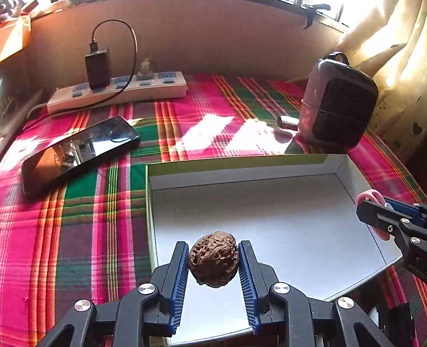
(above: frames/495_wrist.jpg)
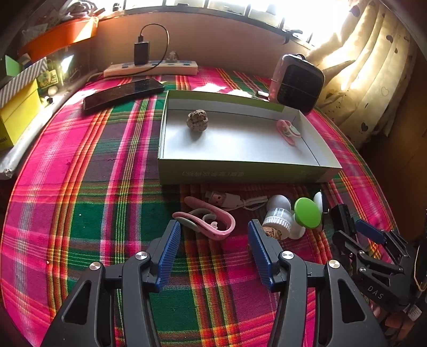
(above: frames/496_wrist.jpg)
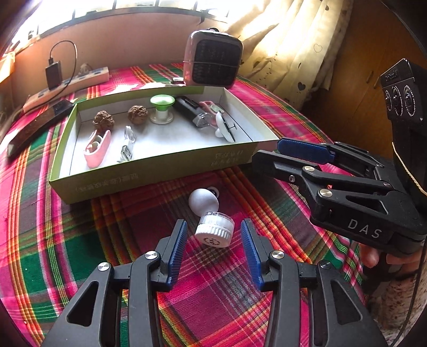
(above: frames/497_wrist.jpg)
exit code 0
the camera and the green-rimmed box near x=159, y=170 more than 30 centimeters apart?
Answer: no
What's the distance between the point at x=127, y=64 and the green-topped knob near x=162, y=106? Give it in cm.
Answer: approximately 41.0 centimeters
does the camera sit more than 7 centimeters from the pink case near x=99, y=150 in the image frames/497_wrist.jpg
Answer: yes
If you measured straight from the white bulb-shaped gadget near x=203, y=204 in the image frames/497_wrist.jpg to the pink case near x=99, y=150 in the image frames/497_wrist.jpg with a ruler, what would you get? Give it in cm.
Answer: approximately 11.9 centimeters
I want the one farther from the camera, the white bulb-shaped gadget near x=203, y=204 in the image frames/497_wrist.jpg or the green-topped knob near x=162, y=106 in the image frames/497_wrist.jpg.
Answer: the green-topped knob
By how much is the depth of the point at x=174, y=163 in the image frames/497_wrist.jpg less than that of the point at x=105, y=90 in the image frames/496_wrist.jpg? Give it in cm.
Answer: 10.1 centimeters
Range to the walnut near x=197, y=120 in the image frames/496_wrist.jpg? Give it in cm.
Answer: approximately 19.1 centimeters
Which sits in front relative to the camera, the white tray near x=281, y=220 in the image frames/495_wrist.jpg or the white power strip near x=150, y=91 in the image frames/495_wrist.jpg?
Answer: the white tray
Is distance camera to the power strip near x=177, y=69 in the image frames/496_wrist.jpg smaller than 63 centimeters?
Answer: yes
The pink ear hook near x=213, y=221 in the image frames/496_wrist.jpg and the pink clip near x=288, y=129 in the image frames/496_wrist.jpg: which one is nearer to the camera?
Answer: the pink ear hook
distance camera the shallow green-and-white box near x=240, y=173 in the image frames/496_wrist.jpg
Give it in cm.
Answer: approximately 15.5 centimeters
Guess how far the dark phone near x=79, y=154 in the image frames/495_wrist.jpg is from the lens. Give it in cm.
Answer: approximately 21.7 centimeters
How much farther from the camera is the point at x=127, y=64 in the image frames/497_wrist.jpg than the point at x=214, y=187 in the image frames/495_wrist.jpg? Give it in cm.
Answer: 16.4 centimeters
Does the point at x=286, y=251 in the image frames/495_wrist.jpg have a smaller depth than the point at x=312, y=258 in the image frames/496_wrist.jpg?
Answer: no
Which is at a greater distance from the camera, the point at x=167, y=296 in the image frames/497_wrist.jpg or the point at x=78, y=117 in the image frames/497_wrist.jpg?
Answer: the point at x=78, y=117 in the image frames/497_wrist.jpg
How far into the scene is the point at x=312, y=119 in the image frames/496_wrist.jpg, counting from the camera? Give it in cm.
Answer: approximately 35.5 centimeters
